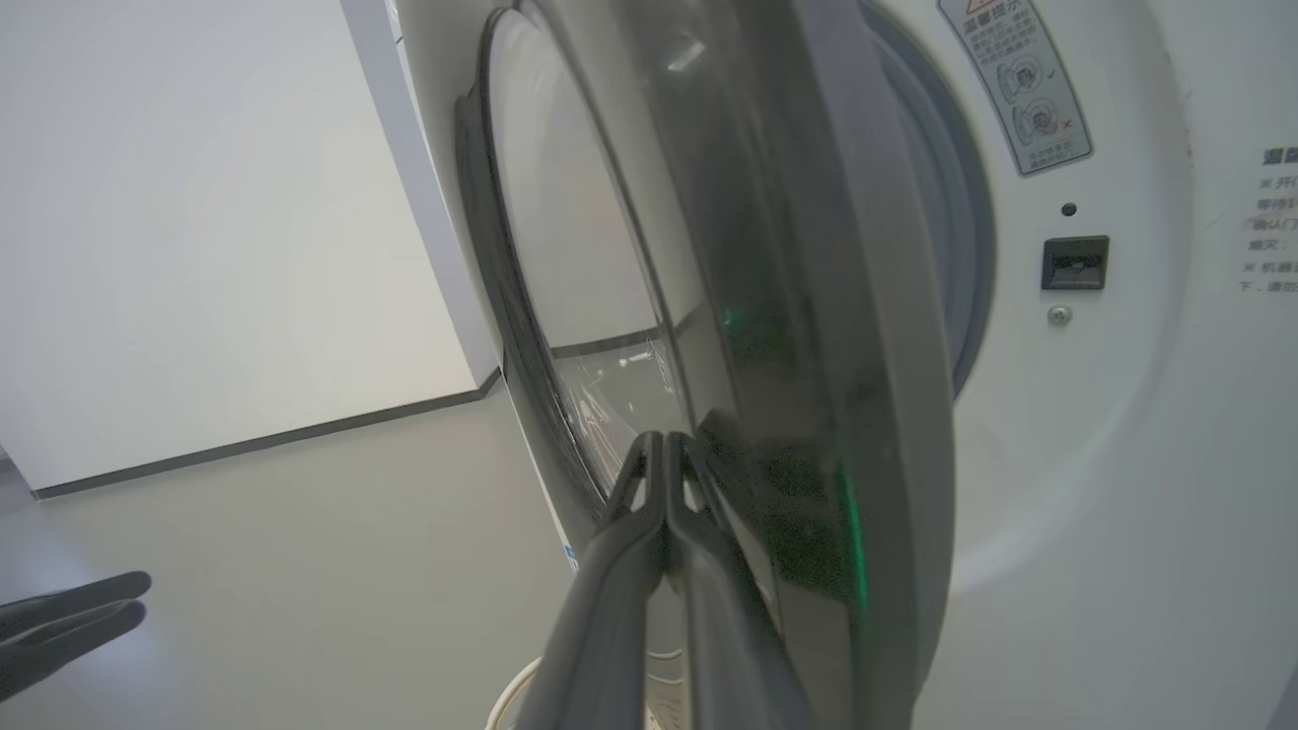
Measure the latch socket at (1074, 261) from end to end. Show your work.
Real size ≈ 2.0 cm
Edge pixels: (1074, 237), (1074, 289)
Size in the image = 289 - 237 = 52 px
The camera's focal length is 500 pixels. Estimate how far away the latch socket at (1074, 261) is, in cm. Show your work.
Distance = focal length * real size / size in the image = 500 * 2.0 / 52 = 19.2 cm
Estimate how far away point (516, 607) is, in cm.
70.0
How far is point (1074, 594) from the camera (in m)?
0.218
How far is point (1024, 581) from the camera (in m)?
0.232
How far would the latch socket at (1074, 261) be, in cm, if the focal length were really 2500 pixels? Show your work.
Distance = focal length * real size / size in the image = 2500 * 2.0 / 52 = 96.2 cm
